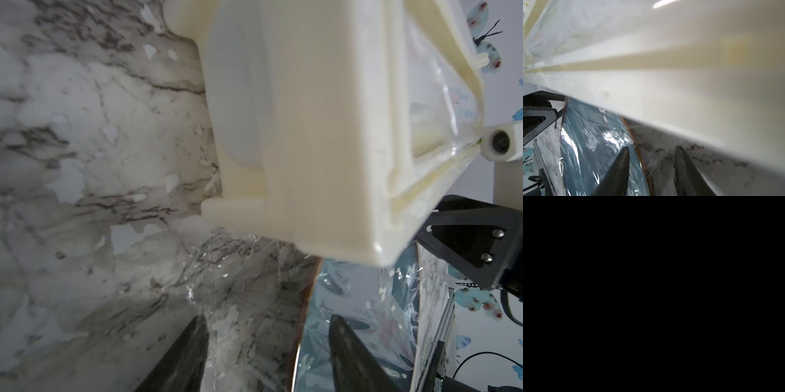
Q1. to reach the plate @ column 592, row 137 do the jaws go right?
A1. No.

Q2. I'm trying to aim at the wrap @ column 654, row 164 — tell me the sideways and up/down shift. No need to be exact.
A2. Move the gripper 1 centimetre to the right and 3 centimetres down.

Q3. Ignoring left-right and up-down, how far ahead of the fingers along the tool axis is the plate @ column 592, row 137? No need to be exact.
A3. Roughly 5 centimetres ahead of the tips.

